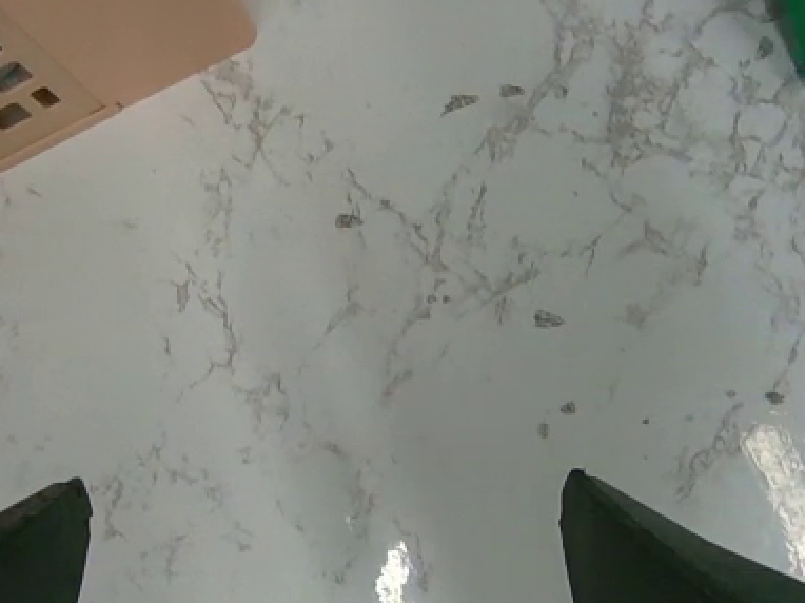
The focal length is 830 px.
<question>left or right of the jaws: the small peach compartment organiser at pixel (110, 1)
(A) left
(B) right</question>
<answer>(A) left</answer>
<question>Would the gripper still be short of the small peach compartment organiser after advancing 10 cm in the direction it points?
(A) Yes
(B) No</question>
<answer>(A) Yes</answer>
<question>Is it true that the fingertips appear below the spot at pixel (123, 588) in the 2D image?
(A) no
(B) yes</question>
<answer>(A) no</answer>
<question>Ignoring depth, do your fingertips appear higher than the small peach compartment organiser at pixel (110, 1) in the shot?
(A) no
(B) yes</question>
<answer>(A) no</answer>
